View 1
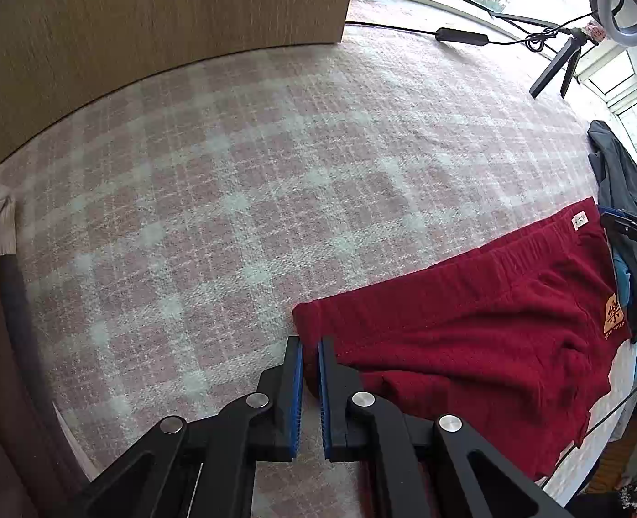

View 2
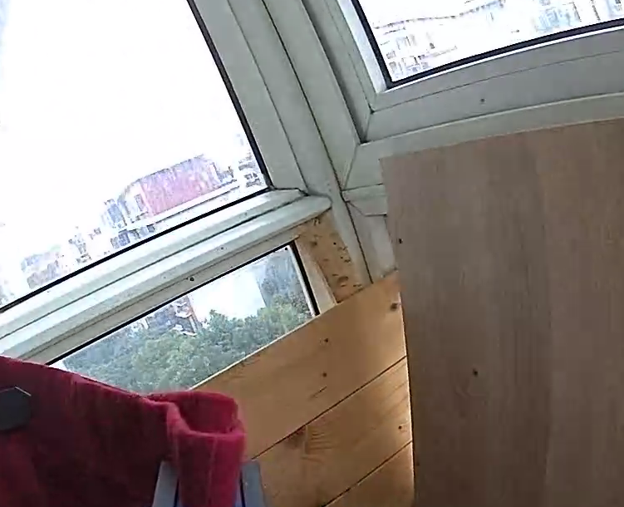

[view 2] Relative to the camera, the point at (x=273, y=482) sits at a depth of forty-six centimetres.
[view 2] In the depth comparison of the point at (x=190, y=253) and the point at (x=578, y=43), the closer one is the point at (x=578, y=43).
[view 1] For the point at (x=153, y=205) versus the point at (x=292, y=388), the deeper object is the point at (x=153, y=205).
